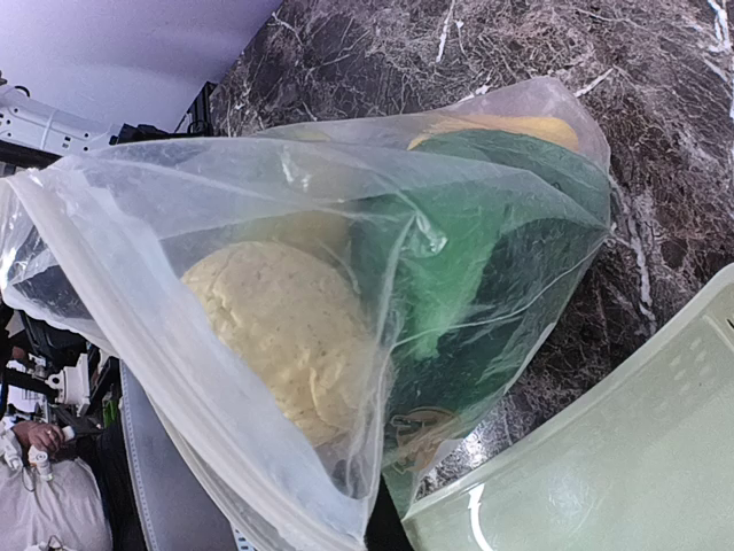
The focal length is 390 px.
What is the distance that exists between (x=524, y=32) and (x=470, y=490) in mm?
324

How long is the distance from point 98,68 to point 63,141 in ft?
0.865

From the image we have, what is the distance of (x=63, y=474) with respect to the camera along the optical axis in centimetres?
72.5

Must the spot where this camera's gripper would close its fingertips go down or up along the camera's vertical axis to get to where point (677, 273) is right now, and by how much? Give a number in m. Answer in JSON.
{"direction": "up", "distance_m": 0.053}

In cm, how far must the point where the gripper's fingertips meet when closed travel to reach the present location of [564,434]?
15.6

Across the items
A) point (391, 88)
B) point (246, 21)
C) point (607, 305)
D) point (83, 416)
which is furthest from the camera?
point (83, 416)

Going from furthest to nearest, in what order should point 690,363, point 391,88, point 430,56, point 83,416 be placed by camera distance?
point 83,416 > point 391,88 > point 430,56 > point 690,363

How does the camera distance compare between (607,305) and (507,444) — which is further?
(507,444)

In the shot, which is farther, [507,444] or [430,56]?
[430,56]

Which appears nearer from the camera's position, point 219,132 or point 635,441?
point 635,441

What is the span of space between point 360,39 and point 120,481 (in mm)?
1059

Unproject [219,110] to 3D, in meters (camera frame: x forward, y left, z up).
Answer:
(0.566, 0.219, 0.265)

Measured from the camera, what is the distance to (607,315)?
0.611 ft

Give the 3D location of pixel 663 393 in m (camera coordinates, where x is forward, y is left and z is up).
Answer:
(0.156, -0.161, -0.061)

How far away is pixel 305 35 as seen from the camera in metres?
0.438

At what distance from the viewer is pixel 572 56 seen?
0.695 ft

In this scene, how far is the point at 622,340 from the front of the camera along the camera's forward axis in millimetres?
178

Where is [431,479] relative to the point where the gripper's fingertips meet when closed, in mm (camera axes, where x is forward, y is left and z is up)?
(148, -51, -87)

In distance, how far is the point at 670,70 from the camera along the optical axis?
0.165 m

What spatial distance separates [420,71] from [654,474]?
33.4 cm

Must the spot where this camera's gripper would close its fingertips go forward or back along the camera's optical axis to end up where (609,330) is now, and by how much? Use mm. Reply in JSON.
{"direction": "forward", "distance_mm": 91}

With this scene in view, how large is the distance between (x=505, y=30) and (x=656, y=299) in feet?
0.732

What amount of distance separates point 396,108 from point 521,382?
0.779 ft

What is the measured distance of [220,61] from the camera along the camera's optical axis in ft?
1.992

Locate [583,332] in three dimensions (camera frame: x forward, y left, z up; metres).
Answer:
(0.195, -0.127, -0.031)

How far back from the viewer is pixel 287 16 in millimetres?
484

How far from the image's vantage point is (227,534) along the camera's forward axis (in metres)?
0.390
